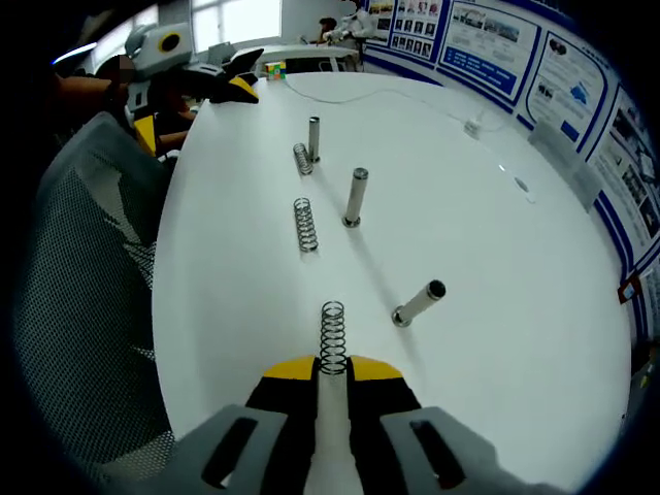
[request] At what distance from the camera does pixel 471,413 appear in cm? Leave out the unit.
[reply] 11.6
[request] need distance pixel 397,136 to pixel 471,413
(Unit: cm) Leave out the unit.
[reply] 37.5
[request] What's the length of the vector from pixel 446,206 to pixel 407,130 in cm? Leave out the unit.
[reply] 19.3
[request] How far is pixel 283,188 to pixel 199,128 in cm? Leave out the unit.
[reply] 28.4
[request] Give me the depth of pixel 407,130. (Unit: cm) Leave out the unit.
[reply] 32.8
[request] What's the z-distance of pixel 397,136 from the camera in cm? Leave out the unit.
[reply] 30.7
